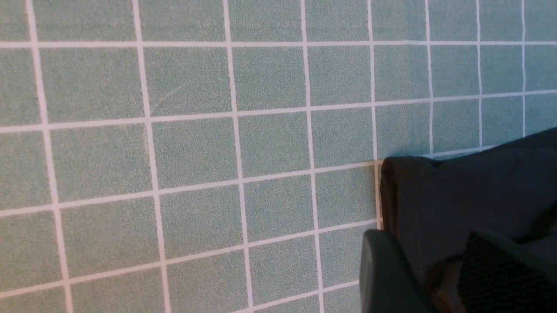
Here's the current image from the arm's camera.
Query: Is the spot at pixel [42, 254] nearer than 80 mm to the camera or not? (yes/no)
Result: No
Query: I'd like to know which is nearer the camera: the spot at pixel [192, 81] or the spot at pixel [410, 276].
Result: The spot at pixel [410, 276]
Query: how far past the spot at pixel [161, 90] is the spot at pixel [357, 76], depth-wise
Result: 45 mm
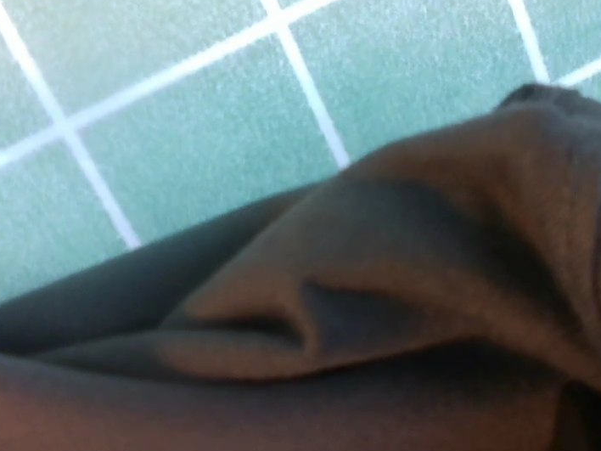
Query: Is the spot at pixel [202, 62] nearer than 300 mm to the camera or not? (yes/no)
Result: Yes
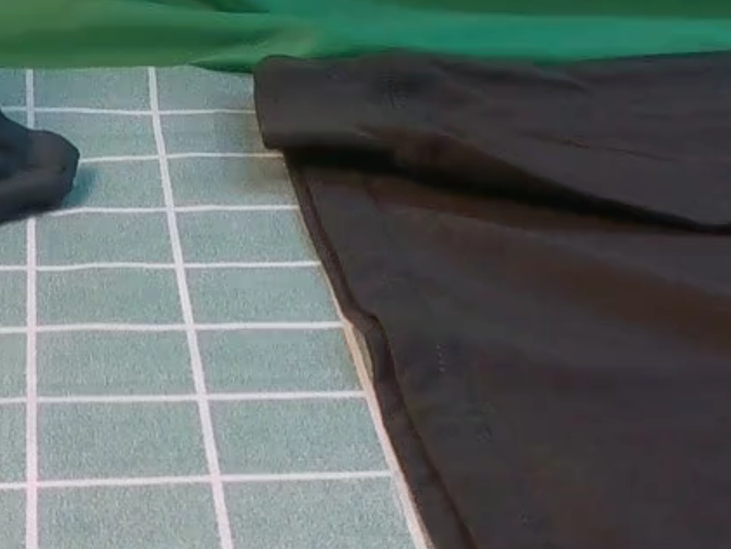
Query: Is the spot at pixel [323, 261] nearer than 910 mm to the camera or not? (yes/no)
Result: Yes
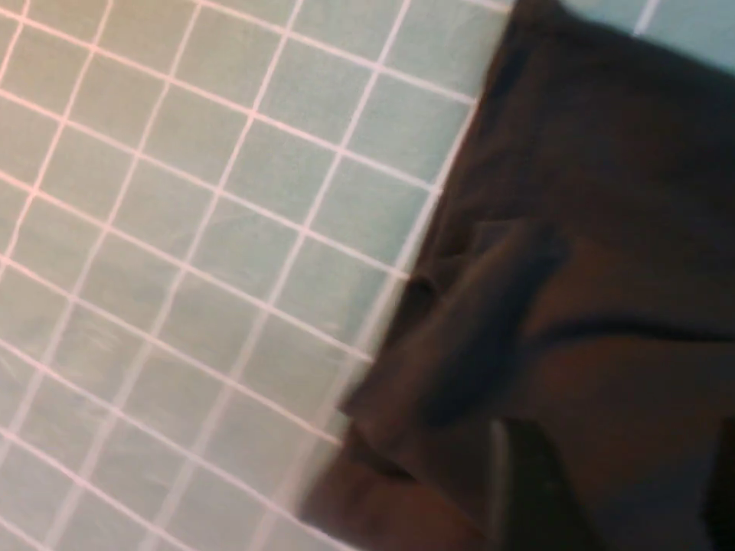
Query: Is the spot at pixel [567, 289] nearer than 120 mm to the camera or not? (yes/no)
Result: No
